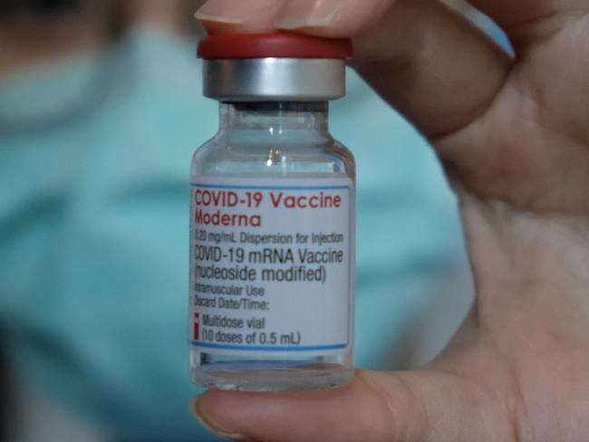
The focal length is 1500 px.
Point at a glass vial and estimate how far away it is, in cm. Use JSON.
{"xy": [273, 219], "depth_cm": 20.1}
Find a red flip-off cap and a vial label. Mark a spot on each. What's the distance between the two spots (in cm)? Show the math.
Red flip-off cap: pixel (274, 47), depth ≈ 20.3 cm
Vial label: pixel (271, 266), depth ≈ 20.2 cm
Difference in the image plane ≈ 3.0 cm
Depth difference = 20.3 - 20.2 = 0.1 cm
Distance = √(difference in the image plane² + depth difference²) = √(3.0² + 0.1²) = 3.0 cm
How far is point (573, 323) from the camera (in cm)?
23.5
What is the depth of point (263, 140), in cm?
21.4
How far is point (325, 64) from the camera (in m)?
0.206
